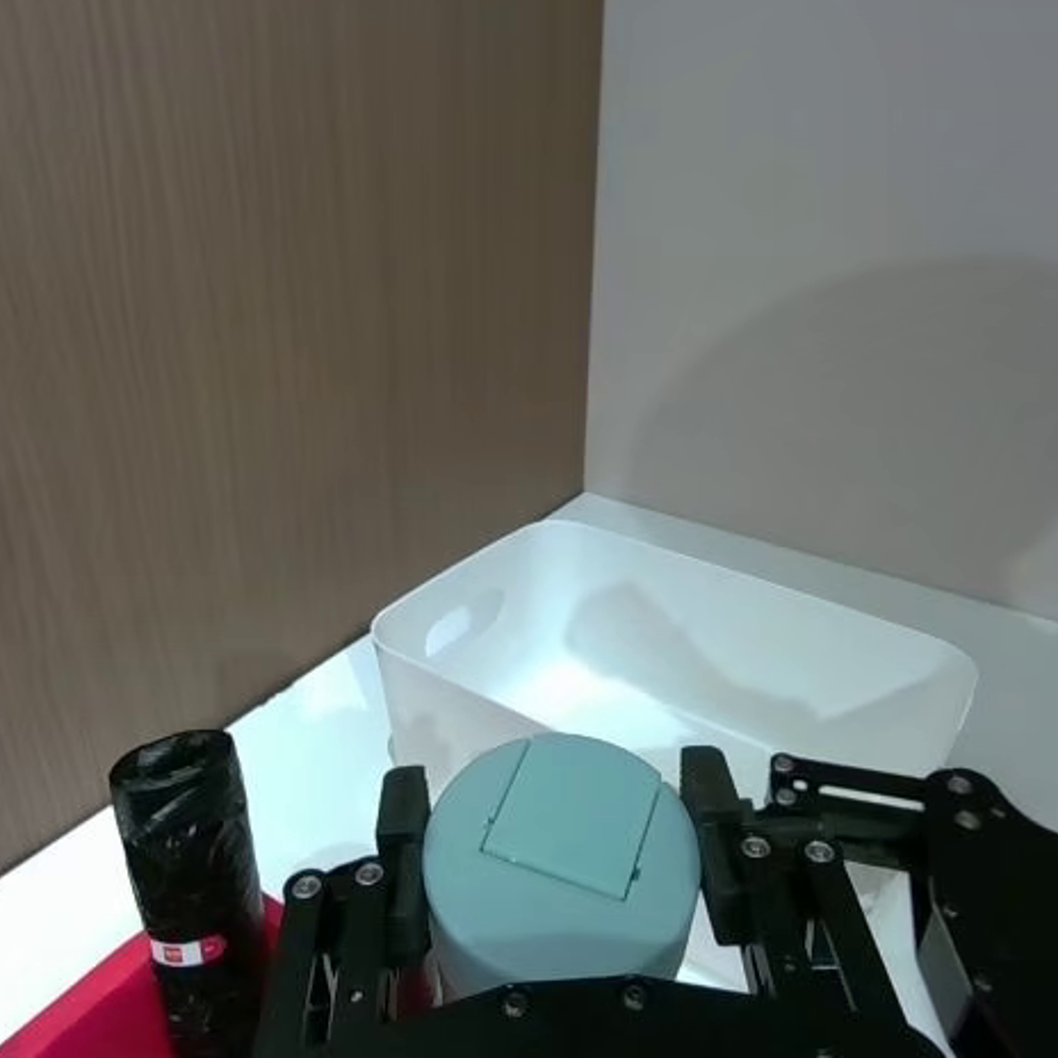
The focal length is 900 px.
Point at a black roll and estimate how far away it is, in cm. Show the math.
Position in the image: (178, 794)
Opposite edges: (140, 909), (259, 885)
Size in pixels = √((259 - 140)² + (909 - 885)²) = 121 px
Actual size ≈ 4.7 cm
Distance = focal length · actual size / size in pixels = 900 · 4.7 / 121 = 35.0 cm
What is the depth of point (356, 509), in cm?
66.6
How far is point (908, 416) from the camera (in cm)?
73.5
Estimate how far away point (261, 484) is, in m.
0.583
